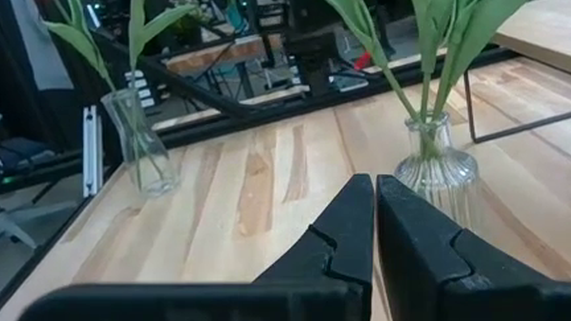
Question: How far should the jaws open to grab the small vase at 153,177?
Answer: In reality, the small vase at 153,177 is 46 millimeters wide.

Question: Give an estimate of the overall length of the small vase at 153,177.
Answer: Taking its longest dimension, the small vase at 153,177 measures about 149 millimeters.

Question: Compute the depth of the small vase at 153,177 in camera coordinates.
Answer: Relative to the camera, the small vase at 153,177 sits at a depth of 578 millimeters.

